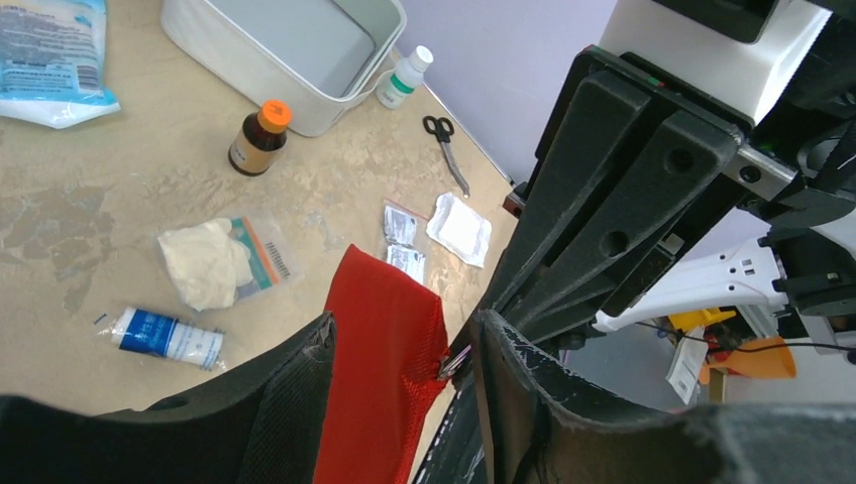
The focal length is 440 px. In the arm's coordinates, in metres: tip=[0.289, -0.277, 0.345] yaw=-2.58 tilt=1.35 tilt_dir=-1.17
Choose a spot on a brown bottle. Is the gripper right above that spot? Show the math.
Brown bottle: at (259, 141)
Going straight down, the gripper lands at: (210, 409)
Error right in the image: about -0.021 m, after correcting for the viewing angle (in raw pixels, the point is right of the landing spot)
Error up in the image: about 0.246 m
Image right, in the arm's axes = (cos(yaw), sin(yaw)) = (cos(-2.58), sin(-2.58)) = (-0.846, -0.533)
Image up, in the arm's axes = (-sin(yaw), cos(yaw)) = (0.533, -0.846)
Move = error right * image right + error up * image up = -0.021 * (-0.846, -0.533) + 0.246 * (0.533, -0.846) = (0.149, -0.197) m
Target = tip + move = (0.289, -0.277) + (0.149, -0.197) = (0.438, -0.474) m
Distance to move = sqrt(0.149^2 + (-0.197)^2) = 0.247 m
Lined up (within 0.02 m)? 0.247 >= 0.02, so no
